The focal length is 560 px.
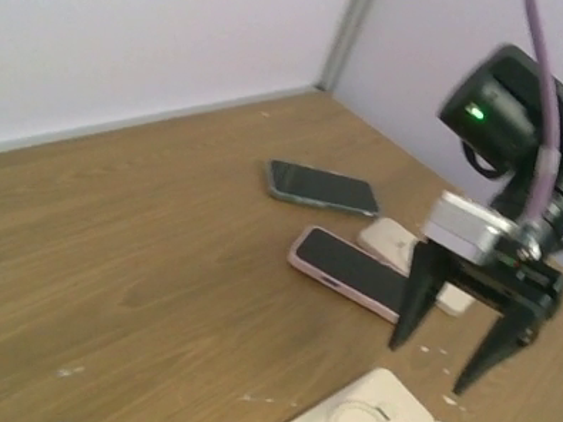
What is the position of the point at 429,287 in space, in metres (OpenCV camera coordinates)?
(0.108, 0.055, 0.398)

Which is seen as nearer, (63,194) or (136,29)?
(63,194)

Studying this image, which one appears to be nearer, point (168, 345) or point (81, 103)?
point (168, 345)

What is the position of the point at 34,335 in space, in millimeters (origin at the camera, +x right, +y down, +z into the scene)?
(-188, 96, 434)

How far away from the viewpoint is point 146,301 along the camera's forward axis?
1.623ft

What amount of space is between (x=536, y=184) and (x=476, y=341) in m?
0.29

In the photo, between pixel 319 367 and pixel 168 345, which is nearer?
pixel 168 345

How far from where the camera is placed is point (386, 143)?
90.6 cm

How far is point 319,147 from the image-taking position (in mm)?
817

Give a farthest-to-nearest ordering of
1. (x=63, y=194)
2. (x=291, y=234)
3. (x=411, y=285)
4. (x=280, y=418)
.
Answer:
(x=291, y=234)
(x=63, y=194)
(x=280, y=418)
(x=411, y=285)

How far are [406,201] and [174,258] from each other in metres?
0.37

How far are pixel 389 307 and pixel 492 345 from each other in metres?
0.23

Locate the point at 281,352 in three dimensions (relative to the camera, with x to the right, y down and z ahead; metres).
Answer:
(0.000, 0.127, 0.495)

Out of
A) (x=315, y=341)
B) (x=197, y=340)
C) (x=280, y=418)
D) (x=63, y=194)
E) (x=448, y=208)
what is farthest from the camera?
(x=63, y=194)

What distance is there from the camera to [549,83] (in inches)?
14.43

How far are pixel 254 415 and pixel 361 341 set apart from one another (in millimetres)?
147

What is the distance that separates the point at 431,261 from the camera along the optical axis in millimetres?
391

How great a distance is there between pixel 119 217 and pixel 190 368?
0.19 m

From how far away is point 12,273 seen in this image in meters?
0.47

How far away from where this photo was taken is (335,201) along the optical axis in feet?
2.29

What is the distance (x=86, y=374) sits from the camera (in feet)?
1.38

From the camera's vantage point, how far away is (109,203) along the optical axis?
22.88 inches

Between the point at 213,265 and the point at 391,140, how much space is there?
467mm
